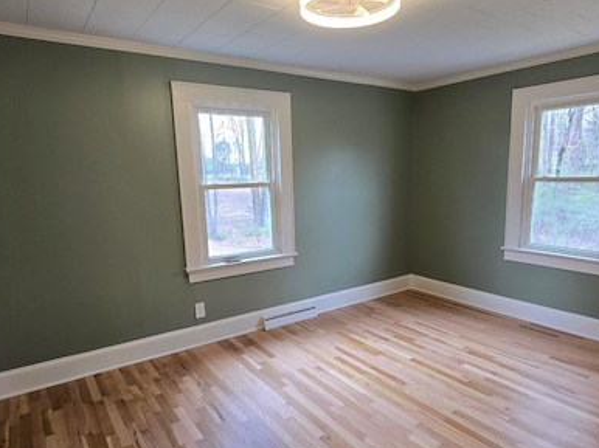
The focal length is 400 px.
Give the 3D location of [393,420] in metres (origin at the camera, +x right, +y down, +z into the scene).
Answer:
(0.54, 1.15, 2.24)

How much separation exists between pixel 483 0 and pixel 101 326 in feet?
10.6

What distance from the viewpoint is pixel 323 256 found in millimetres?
4096

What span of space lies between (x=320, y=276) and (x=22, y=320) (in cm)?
251

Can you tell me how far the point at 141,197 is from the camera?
305 centimetres

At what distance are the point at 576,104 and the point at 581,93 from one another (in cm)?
10

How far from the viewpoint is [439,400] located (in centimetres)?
242

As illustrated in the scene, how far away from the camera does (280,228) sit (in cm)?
376

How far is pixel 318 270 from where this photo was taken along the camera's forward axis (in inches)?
161

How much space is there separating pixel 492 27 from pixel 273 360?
2.79m

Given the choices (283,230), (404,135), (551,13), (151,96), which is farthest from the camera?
(404,135)

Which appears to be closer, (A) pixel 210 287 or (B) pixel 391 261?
(A) pixel 210 287

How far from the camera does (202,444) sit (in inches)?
82.9

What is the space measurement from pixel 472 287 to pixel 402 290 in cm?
86

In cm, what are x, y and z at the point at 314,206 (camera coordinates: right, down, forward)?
(15, -16, 398)

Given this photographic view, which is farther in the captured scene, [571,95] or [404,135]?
[404,135]

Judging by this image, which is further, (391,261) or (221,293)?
(391,261)

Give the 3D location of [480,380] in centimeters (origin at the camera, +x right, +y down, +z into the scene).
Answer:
(123, 107, 264)

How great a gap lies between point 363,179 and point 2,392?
353 centimetres

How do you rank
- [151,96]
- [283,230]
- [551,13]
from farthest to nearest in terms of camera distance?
[283,230]
[151,96]
[551,13]

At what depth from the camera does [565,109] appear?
3372 millimetres

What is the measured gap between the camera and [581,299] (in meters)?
3.31

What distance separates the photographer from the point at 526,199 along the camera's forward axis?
11.9 feet
